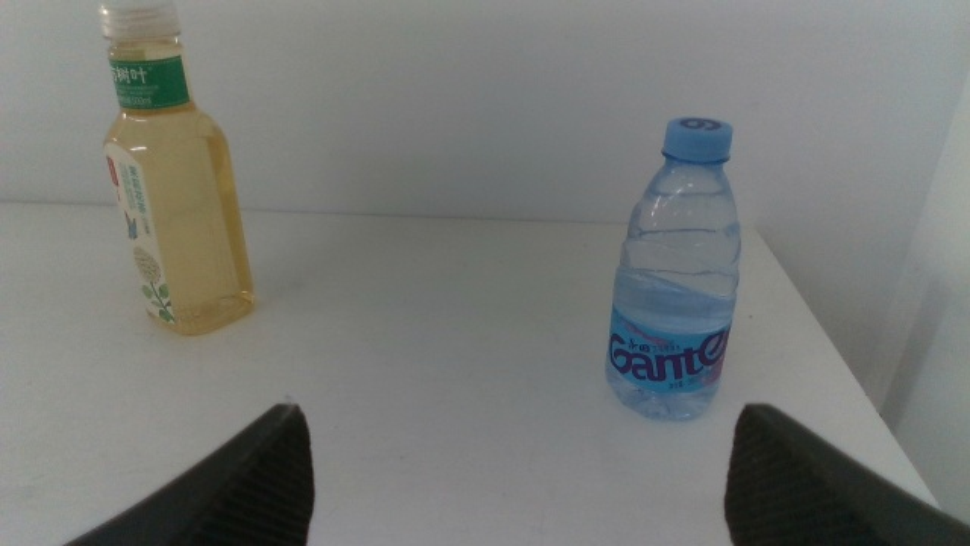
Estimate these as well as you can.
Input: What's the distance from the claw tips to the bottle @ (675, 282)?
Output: About 25.2 cm from the bottle @ (675, 282).
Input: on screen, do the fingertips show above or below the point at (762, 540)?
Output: The fingertips appear above the point at (762, 540) in the shot.
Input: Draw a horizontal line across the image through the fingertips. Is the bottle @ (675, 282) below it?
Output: No.
